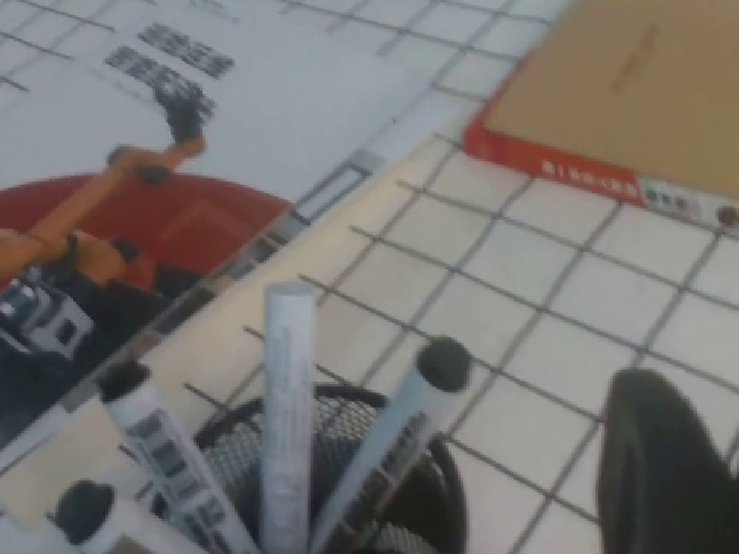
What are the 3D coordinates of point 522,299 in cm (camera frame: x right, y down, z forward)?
(7.0, 1.0, 42.3)

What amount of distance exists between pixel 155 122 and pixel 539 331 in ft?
0.776

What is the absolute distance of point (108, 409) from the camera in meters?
0.245

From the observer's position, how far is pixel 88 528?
221mm

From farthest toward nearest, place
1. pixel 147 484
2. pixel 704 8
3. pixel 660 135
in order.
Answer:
1. pixel 704 8
2. pixel 660 135
3. pixel 147 484

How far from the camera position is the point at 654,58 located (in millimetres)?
489

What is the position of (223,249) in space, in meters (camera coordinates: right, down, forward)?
(-0.068, -0.013, 0.424)

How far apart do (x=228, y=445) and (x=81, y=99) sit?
30.3 cm

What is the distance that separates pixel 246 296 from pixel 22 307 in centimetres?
10.3

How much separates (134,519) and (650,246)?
0.947 ft

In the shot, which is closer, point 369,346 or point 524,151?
point 369,346

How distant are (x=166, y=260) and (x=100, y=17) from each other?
1.035 feet

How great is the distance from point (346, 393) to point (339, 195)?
167 millimetres

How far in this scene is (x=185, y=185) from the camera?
18.04 inches

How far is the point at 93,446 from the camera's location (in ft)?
1.289

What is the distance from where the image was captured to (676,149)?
0.444m

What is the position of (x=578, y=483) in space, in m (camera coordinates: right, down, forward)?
(0.080, 0.079, 0.356)

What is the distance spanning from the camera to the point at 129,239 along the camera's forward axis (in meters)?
0.439

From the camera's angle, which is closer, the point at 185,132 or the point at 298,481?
the point at 298,481

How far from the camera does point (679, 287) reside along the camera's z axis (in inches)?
16.23

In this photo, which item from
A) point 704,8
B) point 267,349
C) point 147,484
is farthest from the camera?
point 704,8

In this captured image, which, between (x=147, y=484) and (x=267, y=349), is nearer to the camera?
(x=267, y=349)

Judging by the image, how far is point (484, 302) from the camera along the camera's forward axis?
0.426 m
